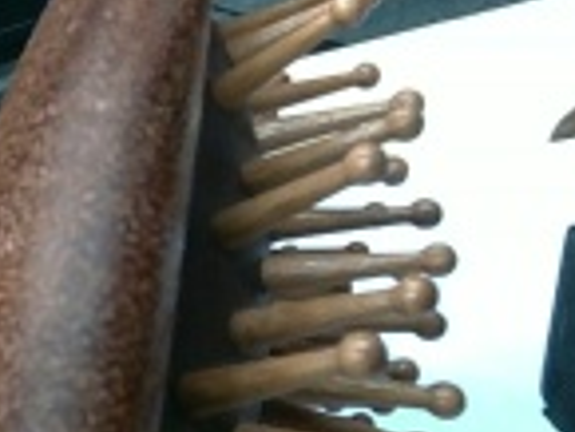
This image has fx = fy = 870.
(1) What's the depth of the point at (525, 247) in this frame? Give it in cm. Digits only.
Solution: 27.8
(2) What's the depth of the hairbrush at (97, 338) in this frame? Give it in cm. Digits only.
Solution: 5.8
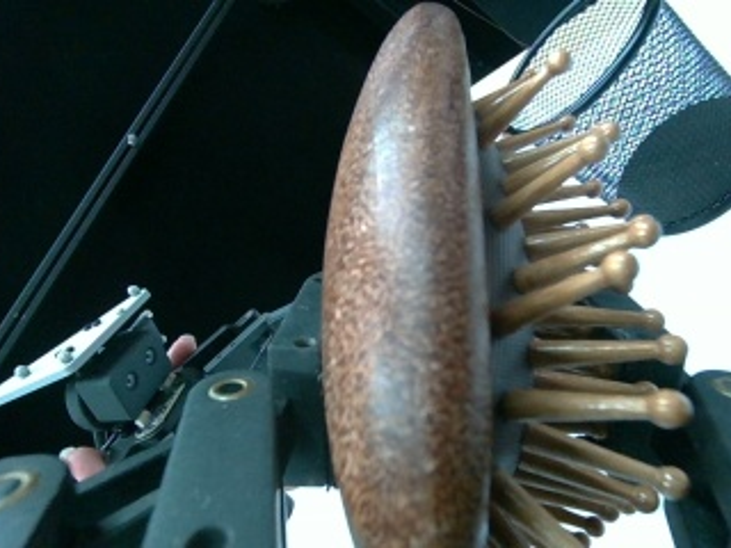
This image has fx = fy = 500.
(3) What's the depth of the point at (149, 85) in this frame? Give it in cm. Digits only.
Solution: 121.6
(4) What's the depth of the point at (686, 517) in this frame? Give it in cm. Digits only.
Solution: 6.1
